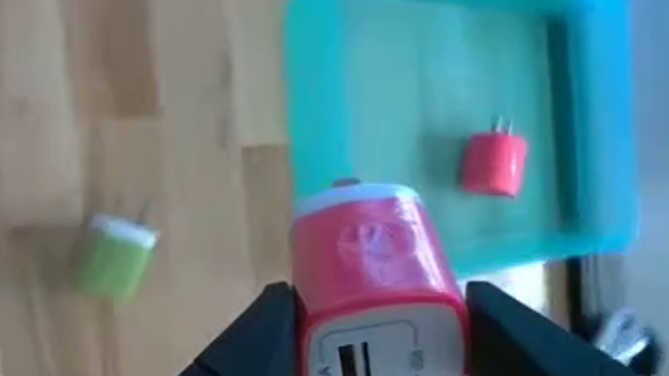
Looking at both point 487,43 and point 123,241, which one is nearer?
point 123,241

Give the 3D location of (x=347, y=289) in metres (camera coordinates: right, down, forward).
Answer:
(0.002, 0.016, 0.094)

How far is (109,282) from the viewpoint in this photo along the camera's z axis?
0.920 feet

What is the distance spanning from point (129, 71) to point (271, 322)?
0.260 meters

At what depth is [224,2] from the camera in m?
0.343

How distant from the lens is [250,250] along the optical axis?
350 millimetres

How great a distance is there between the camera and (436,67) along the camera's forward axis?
42.5cm

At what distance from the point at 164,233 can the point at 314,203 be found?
22.6 cm

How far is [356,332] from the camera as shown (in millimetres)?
93

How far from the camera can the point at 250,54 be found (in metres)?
0.351

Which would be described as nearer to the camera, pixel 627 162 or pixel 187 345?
pixel 187 345

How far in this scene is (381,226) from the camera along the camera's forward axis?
107 millimetres

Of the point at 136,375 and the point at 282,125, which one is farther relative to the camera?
the point at 282,125

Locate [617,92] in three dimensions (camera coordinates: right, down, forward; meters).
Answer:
(0.205, -0.069, 0.437)

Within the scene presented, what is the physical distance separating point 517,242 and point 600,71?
0.462ft

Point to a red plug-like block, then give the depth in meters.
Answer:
[373,295], 0.093 meters

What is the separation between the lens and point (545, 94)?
0.481 metres
